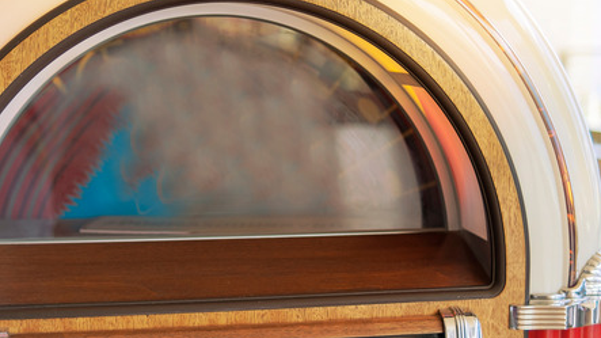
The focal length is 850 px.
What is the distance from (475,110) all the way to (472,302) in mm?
271

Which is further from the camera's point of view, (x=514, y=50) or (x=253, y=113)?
(x=253, y=113)

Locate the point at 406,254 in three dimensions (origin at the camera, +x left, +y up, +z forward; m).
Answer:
(-0.17, -0.14, 1.40)

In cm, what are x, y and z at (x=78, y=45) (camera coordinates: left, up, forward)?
(32, 18, 121)

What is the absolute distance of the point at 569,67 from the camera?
6.42m

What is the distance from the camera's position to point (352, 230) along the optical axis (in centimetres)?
157

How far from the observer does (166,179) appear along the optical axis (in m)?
1.57

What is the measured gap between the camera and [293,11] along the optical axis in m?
1.21

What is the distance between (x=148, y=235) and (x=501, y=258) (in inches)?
25.8

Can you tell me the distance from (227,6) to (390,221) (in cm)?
52

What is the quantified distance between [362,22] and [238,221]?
555mm

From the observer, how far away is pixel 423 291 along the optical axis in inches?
47.6

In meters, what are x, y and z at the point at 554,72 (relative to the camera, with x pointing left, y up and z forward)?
(-0.36, 0.14, 1.20)

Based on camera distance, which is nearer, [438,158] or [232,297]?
[232,297]

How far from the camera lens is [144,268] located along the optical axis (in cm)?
133

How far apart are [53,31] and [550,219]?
2.36ft

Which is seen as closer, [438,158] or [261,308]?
[261,308]

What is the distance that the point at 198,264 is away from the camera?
1359 millimetres

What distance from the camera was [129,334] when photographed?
1.14 metres

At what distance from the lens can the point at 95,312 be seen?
1.13 metres

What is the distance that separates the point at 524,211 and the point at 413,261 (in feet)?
0.76
